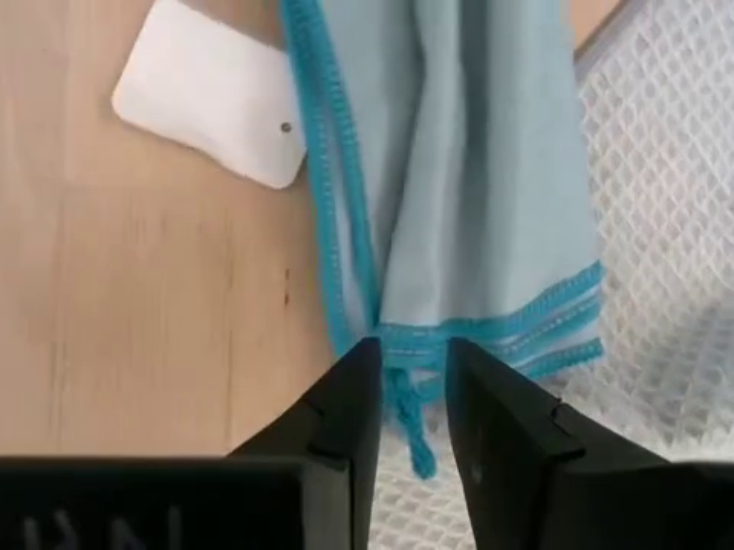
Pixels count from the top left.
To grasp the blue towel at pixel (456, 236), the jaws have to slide right.
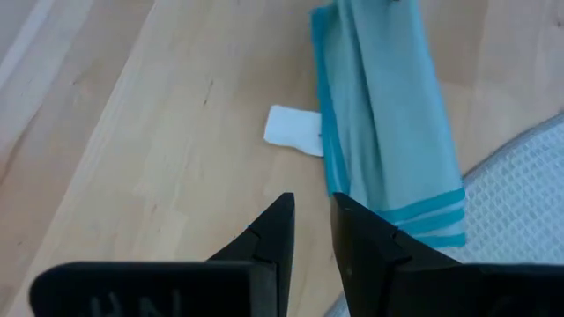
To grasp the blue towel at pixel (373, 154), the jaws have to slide right.
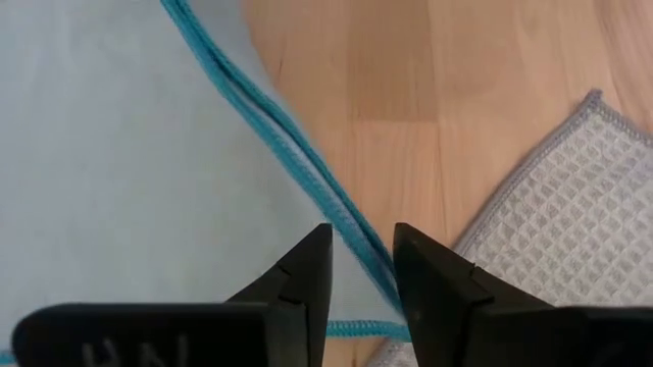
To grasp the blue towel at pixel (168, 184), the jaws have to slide left.
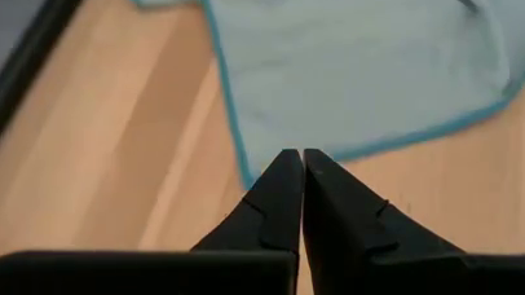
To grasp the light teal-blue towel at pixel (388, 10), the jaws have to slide right.
